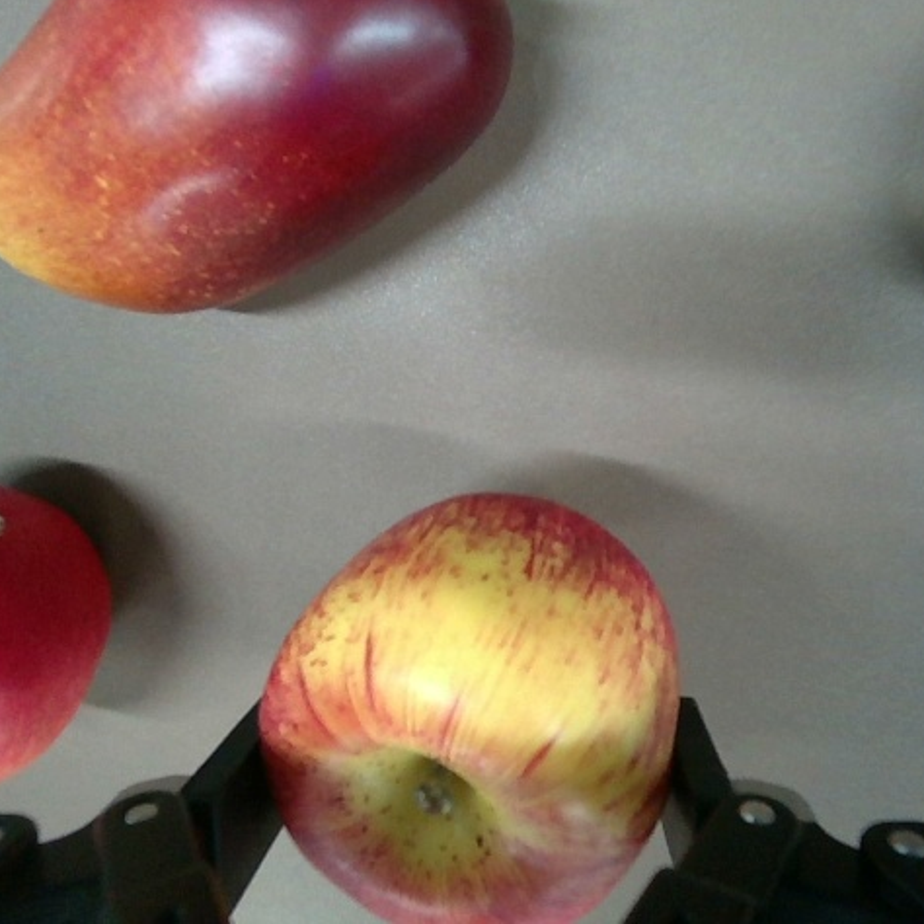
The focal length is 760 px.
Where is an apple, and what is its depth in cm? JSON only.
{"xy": [470, 698], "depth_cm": 11.0}
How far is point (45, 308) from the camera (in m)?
0.204
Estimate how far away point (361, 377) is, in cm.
19.4
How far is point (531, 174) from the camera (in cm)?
17.4
